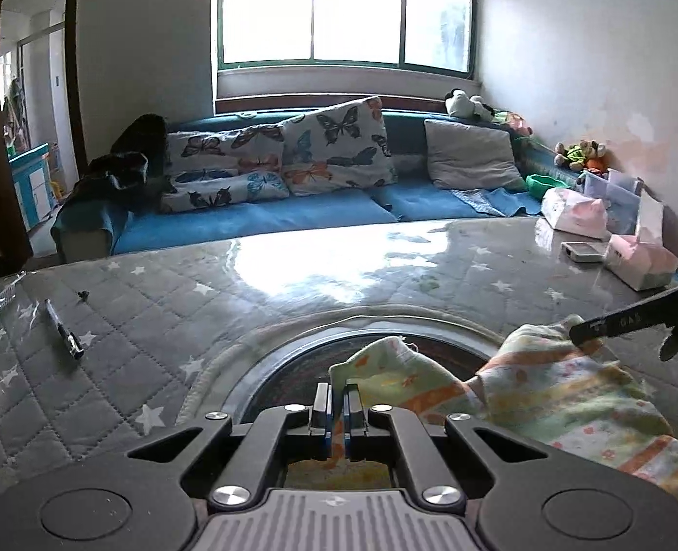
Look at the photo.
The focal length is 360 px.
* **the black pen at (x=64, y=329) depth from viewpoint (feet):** 0.9
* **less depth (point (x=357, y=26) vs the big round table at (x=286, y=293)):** big round table at (x=286, y=293)
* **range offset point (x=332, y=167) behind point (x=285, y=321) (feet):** 4.6
